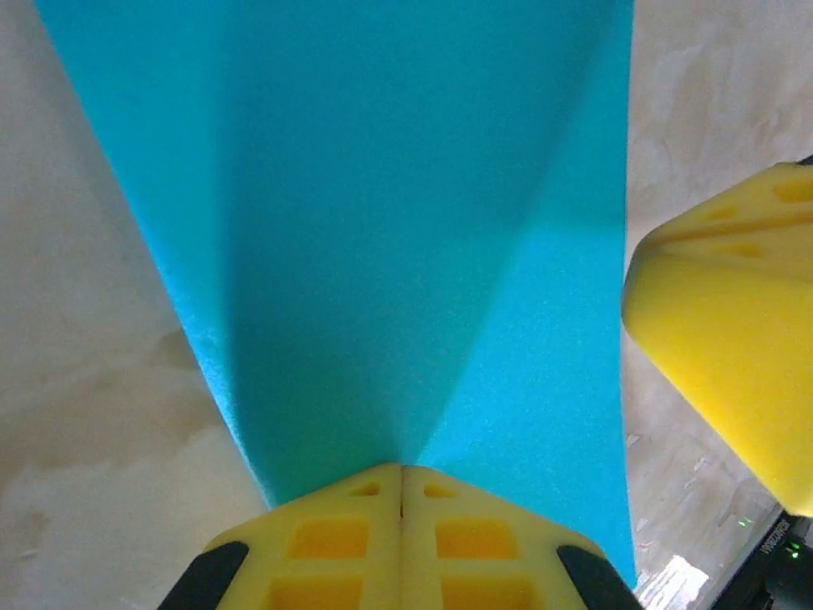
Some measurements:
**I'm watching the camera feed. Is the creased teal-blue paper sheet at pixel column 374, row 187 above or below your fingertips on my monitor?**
above

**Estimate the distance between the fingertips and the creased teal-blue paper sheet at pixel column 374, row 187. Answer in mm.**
56 millimeters

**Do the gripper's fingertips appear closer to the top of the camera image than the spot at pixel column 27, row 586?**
yes

